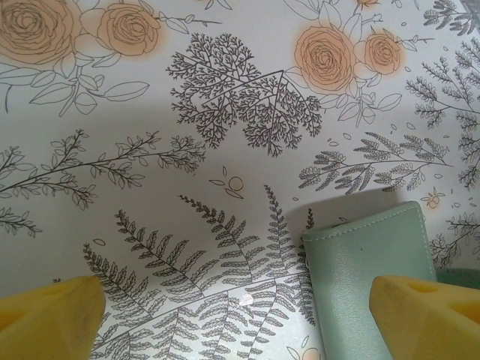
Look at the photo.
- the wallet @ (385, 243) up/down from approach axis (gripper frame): 2.3 cm down
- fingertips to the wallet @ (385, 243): 9.1 cm
